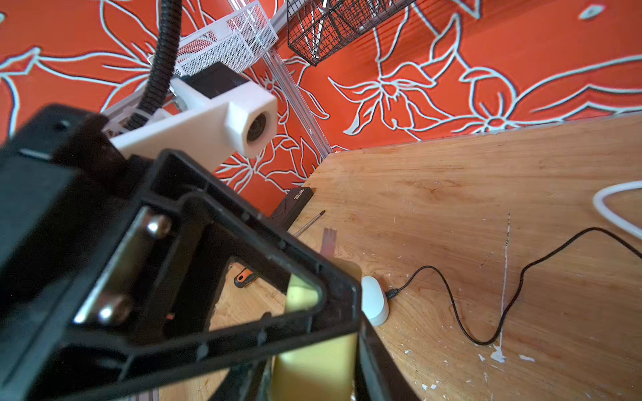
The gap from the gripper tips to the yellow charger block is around 27 millimeters.
